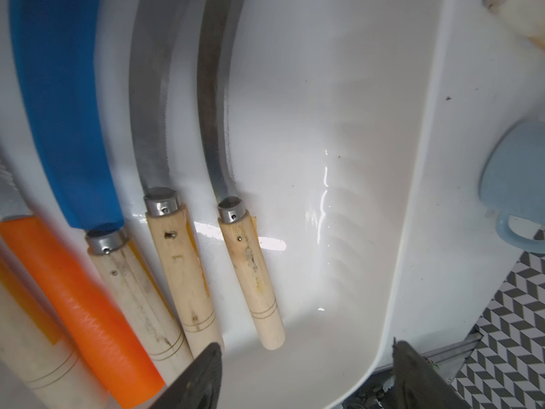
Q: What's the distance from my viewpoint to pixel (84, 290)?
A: Looks like 5.7 in.
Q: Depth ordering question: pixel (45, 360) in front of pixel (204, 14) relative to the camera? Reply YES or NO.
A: NO
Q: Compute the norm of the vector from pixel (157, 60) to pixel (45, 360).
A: Best guess: 6.5 in.
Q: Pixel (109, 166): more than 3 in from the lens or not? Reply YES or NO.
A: YES
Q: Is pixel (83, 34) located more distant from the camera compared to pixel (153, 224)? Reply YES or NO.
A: NO
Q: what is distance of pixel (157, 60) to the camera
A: The camera is 4.5 in from pixel (157, 60).
